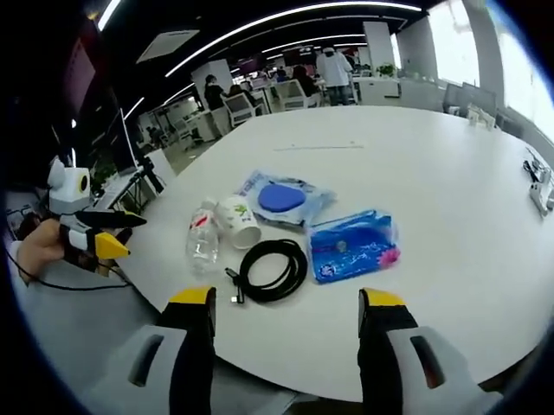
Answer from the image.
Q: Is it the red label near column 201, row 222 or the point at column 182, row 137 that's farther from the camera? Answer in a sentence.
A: The point at column 182, row 137 lies farther out.
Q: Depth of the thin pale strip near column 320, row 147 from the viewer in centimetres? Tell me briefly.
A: About 54.1 cm from the camera.
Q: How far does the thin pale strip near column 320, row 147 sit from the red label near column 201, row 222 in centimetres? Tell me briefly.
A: About 41.4 cm apart.
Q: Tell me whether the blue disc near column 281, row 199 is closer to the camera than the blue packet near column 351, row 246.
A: no
